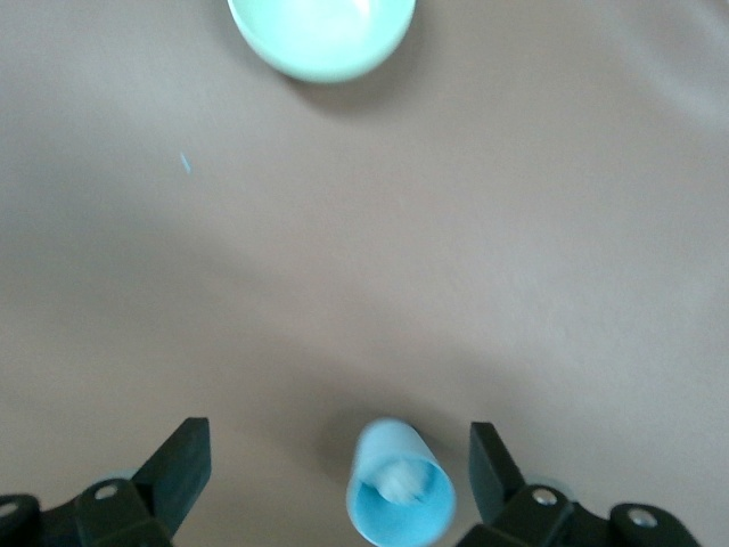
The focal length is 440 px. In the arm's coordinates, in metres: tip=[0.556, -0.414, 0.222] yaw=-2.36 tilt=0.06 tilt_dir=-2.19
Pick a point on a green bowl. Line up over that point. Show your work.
Green bowl: at (314, 40)
Going straight down, the gripper lands at: (342, 330)
Error right in the picture ≈ -0.016 m
Error up in the picture ≈ 0.235 m
Picture right, in the arm's axes = (cos(yaw), sin(yaw)) = (cos(-2.36), sin(-2.36)) = (-0.710, -0.704)
Picture up, in the arm's axes = (-sin(yaw), cos(yaw)) = (0.704, -0.710)
Move = error right × picture right + error up × picture up = -0.016 × (-0.710, -0.704) + 0.235 × (0.704, -0.710) = (0.177, -0.156) m
Goal = tip + move = (0.556, -0.414) + (0.177, -0.156) = (0.733, -0.570) m
Length of the move = √(0.177² + (-0.156)²) = 0.236 m
Lined up before the move (within 0.02 m)? 0.236 ≥ 0.02, so no
